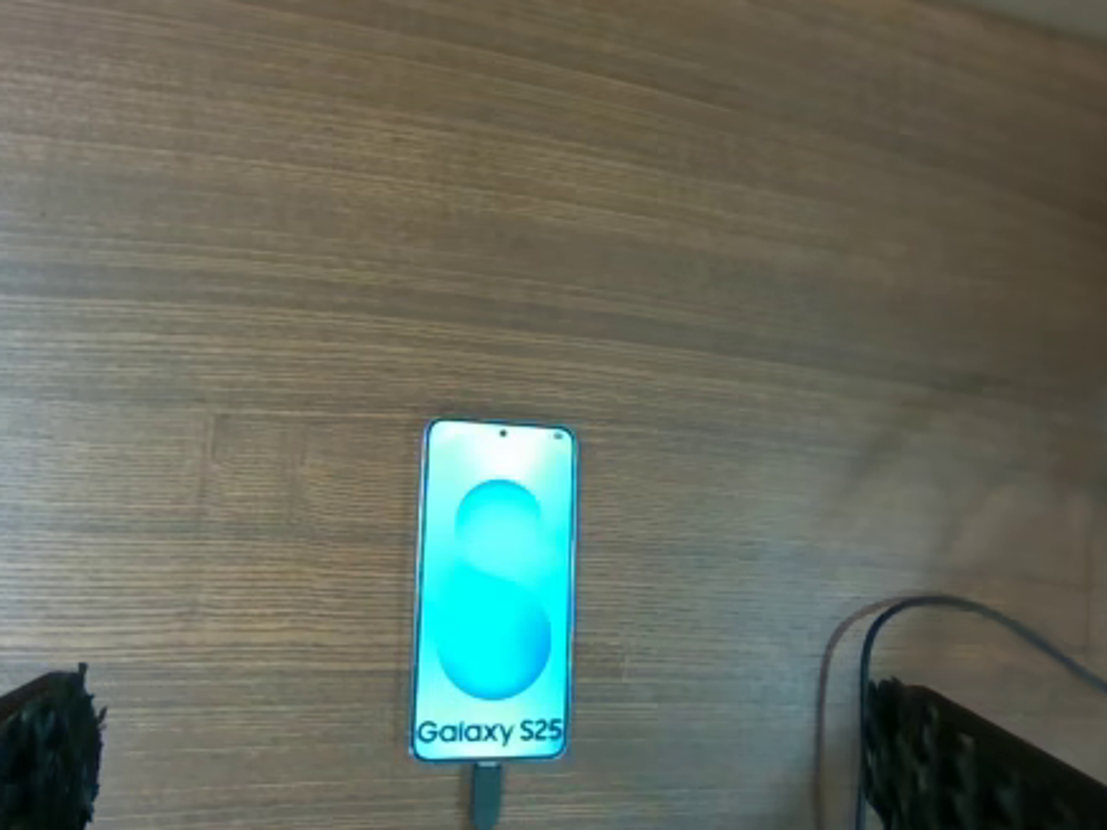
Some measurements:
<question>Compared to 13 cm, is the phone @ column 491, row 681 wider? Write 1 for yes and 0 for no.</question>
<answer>0</answer>
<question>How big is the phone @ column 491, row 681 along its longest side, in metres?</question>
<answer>It comes to about 0.144 m.</answer>
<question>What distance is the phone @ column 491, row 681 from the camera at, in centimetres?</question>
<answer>Depth: 35.5 cm.</answer>
